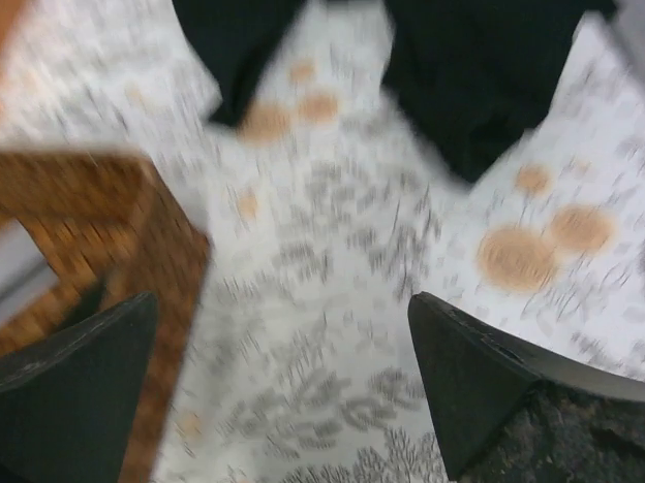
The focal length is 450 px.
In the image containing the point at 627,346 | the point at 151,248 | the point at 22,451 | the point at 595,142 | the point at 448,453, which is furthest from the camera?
the point at 595,142

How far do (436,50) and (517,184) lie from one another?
0.317 feet

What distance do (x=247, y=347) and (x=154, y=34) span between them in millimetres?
278

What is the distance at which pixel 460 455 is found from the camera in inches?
4.32

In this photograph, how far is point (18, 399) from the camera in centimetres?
6.9

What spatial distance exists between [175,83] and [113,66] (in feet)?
0.201

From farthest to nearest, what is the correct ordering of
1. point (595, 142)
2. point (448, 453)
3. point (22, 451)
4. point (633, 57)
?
point (633, 57) → point (595, 142) → point (448, 453) → point (22, 451)

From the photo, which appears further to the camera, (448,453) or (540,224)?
(540,224)

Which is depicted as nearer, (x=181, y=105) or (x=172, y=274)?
(x=172, y=274)

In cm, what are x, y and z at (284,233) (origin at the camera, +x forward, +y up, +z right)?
(26.2, 0.4, -2.3)

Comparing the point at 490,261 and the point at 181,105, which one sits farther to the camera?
the point at 181,105

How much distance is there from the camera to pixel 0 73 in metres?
0.351

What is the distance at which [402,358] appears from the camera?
224mm

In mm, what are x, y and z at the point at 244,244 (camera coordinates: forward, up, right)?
(260, -2, -46)

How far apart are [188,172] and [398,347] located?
0.171 m

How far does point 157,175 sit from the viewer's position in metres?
0.197

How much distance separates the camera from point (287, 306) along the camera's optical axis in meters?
0.241

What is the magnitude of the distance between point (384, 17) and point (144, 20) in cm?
20.0

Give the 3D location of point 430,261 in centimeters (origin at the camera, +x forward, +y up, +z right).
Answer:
(24.8, -1.1, 5.8)

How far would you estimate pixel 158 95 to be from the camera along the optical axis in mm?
325

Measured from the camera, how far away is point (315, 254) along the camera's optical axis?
0.254 m

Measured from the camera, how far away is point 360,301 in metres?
0.239
